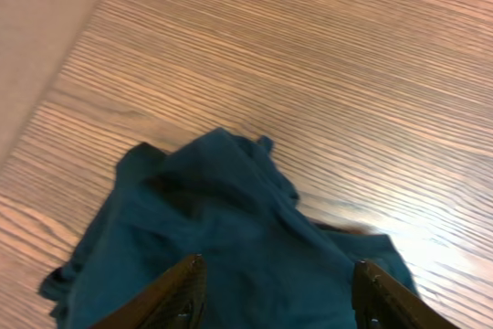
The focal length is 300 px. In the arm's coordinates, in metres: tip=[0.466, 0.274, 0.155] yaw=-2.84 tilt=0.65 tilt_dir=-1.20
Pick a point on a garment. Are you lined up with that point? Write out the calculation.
Garment: at (202, 200)
Spot straight below the gripper: (288, 245)
Error right in the image ≈ -0.063 m
Error up in the image ≈ 0.031 m
Image right, in the arm's axes = (cos(yaw), sin(yaw)) = (cos(-2.84), sin(-2.84)) = (-0.955, -0.297)
Image up, in the arm's axes = (-sin(yaw), cos(yaw)) = (0.297, -0.955)
Move = error right · image right + error up · image up = -0.063 · (-0.955, -0.297) + 0.031 · (0.297, -0.955) = (0.069, -0.011) m
New position = tip + move = (0.466, 0.274) + (0.069, -0.011) = (0.535, 0.263) m
Distance to move = √(0.069² + (-0.011)²) = 0.070 m
Lined up (within 0.02 m)? 0.070 ≥ 0.02, so no
